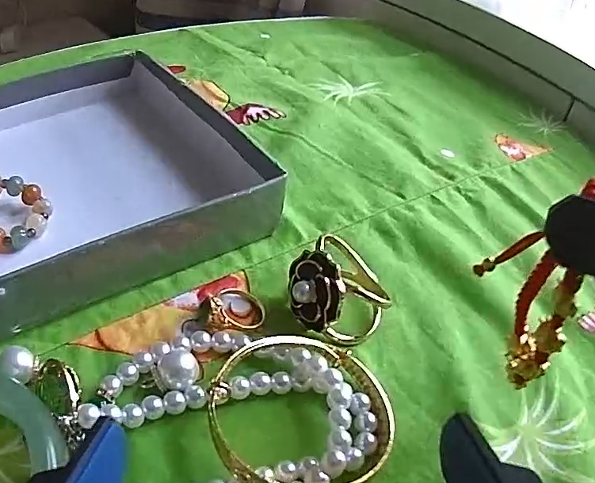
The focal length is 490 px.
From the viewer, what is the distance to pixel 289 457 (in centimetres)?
14.1

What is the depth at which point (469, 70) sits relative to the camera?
1.542 feet

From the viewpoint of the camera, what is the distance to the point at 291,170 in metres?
0.262

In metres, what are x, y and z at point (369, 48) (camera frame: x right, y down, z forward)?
(0.072, -0.194, 0.457)

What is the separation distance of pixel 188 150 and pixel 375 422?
0.171 meters

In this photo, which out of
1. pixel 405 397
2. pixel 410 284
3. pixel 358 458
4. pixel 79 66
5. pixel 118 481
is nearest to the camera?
pixel 118 481

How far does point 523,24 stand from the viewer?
1.451 ft

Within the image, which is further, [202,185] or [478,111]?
[478,111]

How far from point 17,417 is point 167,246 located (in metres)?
0.085

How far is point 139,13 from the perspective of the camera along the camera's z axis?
75.7cm

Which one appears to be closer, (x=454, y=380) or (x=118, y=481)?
(x=118, y=481)

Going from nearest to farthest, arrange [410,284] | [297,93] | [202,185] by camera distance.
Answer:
[410,284], [202,185], [297,93]

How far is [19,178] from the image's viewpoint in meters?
0.202

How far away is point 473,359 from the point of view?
18.2 centimetres

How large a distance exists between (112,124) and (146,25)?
59.1 centimetres

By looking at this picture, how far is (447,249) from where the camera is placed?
9.02 inches

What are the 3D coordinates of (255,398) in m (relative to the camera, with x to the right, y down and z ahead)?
(-0.014, 0.052, 0.156)

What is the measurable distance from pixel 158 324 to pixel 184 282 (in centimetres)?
2.3

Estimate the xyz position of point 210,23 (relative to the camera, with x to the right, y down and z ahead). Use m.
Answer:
(-0.143, -0.372, 0.757)

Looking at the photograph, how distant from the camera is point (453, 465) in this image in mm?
98

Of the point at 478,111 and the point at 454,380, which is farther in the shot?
the point at 478,111

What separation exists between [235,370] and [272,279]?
4.7 cm

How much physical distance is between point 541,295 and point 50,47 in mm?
863
